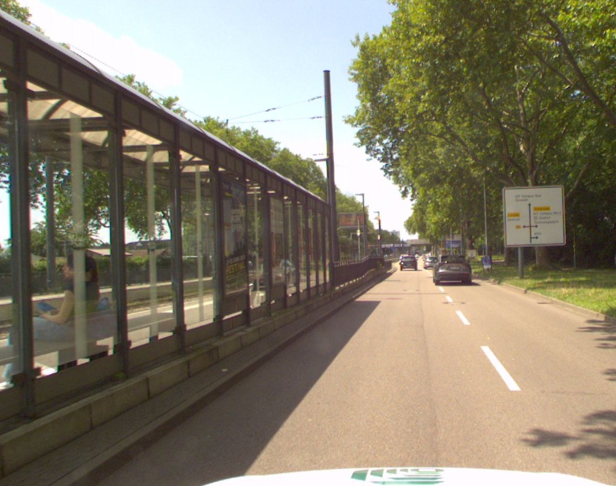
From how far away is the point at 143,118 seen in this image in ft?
21.1

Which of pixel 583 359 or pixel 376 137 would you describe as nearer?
pixel 583 359

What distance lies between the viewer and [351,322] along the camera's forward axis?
42.0 ft

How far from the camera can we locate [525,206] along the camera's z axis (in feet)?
97.4

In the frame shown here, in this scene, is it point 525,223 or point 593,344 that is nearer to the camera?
point 593,344

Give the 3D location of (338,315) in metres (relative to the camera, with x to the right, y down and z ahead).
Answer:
(0.87, 1.82, 14.55)

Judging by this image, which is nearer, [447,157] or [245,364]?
[245,364]

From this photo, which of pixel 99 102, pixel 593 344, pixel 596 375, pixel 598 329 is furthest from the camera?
pixel 598 329

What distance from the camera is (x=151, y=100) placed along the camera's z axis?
729 centimetres

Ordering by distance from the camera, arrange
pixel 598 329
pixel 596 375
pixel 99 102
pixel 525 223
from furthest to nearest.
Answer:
pixel 525 223 > pixel 598 329 > pixel 596 375 > pixel 99 102

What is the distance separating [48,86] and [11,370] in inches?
94.3

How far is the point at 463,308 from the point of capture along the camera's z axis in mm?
15779

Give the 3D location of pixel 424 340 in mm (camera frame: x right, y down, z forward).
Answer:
(2111, 1713, 9884)

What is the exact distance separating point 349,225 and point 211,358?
91.5 ft

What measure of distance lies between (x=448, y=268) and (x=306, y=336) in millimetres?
17904

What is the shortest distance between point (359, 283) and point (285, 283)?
14.0m

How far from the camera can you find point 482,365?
7496 millimetres

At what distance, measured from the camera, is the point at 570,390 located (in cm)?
596

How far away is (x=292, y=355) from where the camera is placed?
343 inches

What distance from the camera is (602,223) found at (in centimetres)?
4741

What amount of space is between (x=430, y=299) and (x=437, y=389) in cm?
1355

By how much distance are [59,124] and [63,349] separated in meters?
3.84

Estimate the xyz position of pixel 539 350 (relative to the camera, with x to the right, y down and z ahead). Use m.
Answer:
(3.68, 1.67, 8.52)
